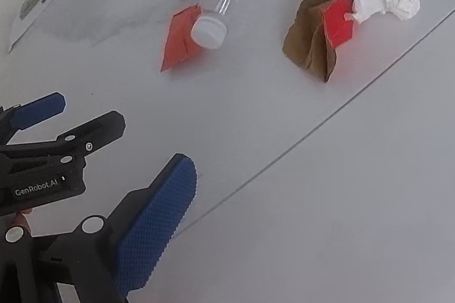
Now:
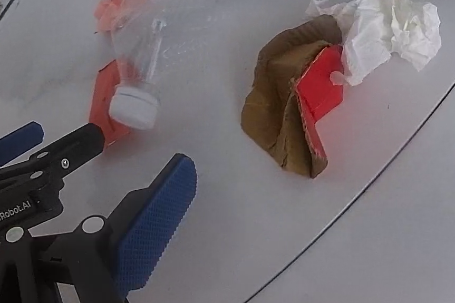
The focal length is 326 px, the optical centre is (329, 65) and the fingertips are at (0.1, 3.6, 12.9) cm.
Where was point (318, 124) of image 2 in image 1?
[335, 47]
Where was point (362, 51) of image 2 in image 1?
[365, 2]
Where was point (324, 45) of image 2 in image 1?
out of view
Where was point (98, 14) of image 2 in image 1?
out of view
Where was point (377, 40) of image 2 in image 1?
out of view
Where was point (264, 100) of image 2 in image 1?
[300, 31]
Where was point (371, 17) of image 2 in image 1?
out of view
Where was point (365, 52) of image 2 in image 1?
[367, 3]
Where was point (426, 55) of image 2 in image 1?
[409, 12]
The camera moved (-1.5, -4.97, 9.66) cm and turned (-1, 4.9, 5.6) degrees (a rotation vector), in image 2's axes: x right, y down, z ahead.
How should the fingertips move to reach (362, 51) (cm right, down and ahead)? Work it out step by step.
In image 1: (365, 2)
Lens distortion: small
Corrected for the turn = (365, 2) rotated by (1, -4.9, -5.6) degrees = (331, -5)
Parallax in y = -5 - 51 = -56 px
Pixels from centre = -5 - 65 = -70 px
Depth = (focal length × move down - pixels from centre × move ahead) / parallax = (326 × (-4.97) - (-70) × 9.66) / (-56) = (-1620.22 - (-676.2)) / (-56) = -944.02 / (-56) = 16.9 cm
Right of the camera = (x - centre x) × depth / focal length = (362 - 329) × 16.9 / 326 = 1.7 cm
Down from the camera = (y - centre y) × depth / focal length = (51 - 65) × 16.9 / 326 = -0.7 cm
From the fingertips = (right, down, depth) - fingertips = (1.7, -0.7, 16.9) - (0.1, 3.6, 12.9) = (1.6, -4.3, 4.0) cm
Between the fingers? no
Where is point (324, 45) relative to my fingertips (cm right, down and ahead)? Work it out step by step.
In image 1: out of view, so can't triangulate
Depth ≈ 17.1 cm
Right of the camera = (x - centre x) × depth / focal length = (324 - 329) × 17.1 / 326 = -0.3 cm
Down from the camera = (y - centre y) × depth / focal length = (45 - 65) × 17.1 / 326 = -1.0 cm
From the fingertips = (right, down, depth) - fingertips = (-0.3, -1.0, 17.1) - (0.1, 3.6, 12.9) = (-0.4, -4.6, 4.2) cm
Between the fingers? no
